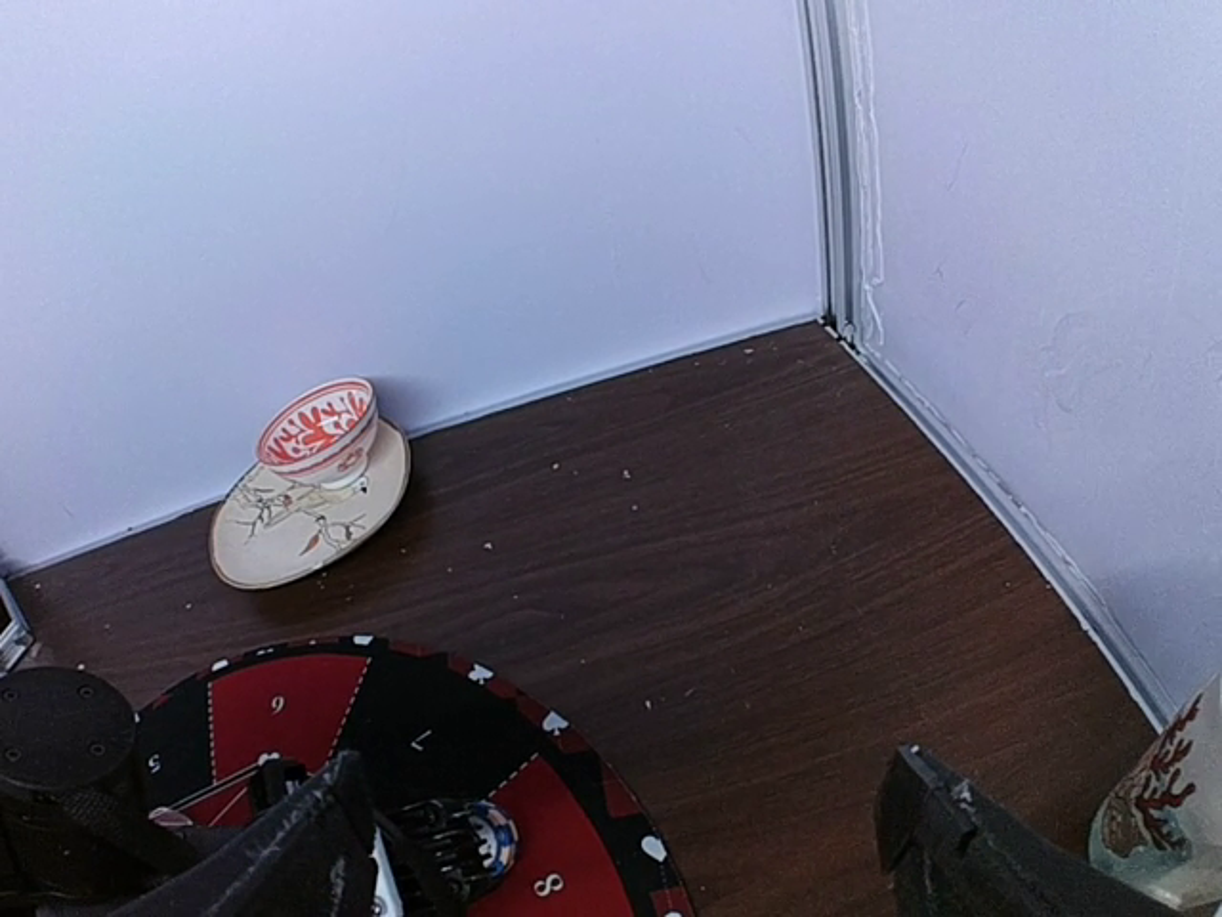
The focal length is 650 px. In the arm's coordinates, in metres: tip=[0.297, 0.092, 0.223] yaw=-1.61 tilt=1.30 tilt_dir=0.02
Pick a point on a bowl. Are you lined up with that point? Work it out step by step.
Bowl: at (333, 453)
Where the gripper would land if lowered straight down: below the image
Error right in the image ≈ -0.260 m
Error up in the image ≈ 0.321 m
Image right, in the arm's axes = (cos(yaw), sin(yaw)) = (cos(-1.61), sin(-1.61)) = (-0.039, -0.999)
Image up, in the arm's axes = (-sin(yaw), cos(yaw)) = (0.999, -0.039)
Move = error right × image right + error up × image up = -0.260 × (-0.039, -0.999) + 0.321 × (0.999, -0.039) = (0.331, 0.247) m
Goal = tip + move = (0.297, 0.092) + (0.331, 0.247) = (0.628, 0.339) m
Length of the move = √(0.331² + 0.247²) = 0.413 m
Lined up (within 0.02 m)? 0.413 ≥ 0.02, so no
